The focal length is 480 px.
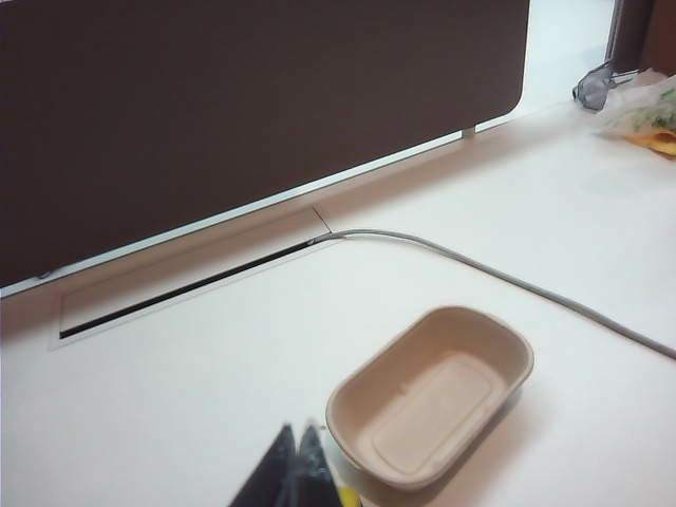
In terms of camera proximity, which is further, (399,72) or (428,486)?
(399,72)

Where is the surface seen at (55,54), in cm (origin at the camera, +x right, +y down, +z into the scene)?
(-32.0, -22.0, 52.8)

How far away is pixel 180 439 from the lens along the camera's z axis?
457 millimetres

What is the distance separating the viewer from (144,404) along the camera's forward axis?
497 mm

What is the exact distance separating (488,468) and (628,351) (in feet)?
0.625

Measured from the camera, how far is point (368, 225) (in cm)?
69.4

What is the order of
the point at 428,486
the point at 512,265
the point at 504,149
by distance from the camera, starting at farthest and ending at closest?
the point at 504,149, the point at 512,265, the point at 428,486

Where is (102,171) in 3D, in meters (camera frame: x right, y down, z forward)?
(-0.316, -0.108, 0.624)

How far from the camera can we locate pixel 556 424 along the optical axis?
418mm

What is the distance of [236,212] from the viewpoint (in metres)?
0.775

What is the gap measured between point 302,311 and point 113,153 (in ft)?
1.040

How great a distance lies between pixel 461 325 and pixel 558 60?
2.973 ft

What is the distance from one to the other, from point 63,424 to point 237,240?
319mm

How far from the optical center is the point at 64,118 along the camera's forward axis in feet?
1.873

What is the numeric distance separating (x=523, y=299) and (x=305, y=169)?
378 mm

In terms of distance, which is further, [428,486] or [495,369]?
[495,369]

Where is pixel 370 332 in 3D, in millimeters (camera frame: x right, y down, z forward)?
(26, 86, 532)

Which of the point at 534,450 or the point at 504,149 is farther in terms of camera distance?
the point at 504,149

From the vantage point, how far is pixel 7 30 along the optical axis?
0.497 m

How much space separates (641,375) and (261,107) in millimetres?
542

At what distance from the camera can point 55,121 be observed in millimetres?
568

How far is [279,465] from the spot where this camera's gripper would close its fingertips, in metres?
0.011

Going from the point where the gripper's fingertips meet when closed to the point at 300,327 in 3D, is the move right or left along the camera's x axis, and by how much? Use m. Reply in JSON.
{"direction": "left", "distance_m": 0.044}

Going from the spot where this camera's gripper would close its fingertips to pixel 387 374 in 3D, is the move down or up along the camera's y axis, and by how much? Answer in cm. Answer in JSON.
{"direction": "down", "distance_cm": 7.4}

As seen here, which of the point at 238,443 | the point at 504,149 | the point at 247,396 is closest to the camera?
the point at 238,443

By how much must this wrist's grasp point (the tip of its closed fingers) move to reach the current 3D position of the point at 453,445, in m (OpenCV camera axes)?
(0.098, 0.120, 0.305)

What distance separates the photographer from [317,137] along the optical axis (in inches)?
28.28
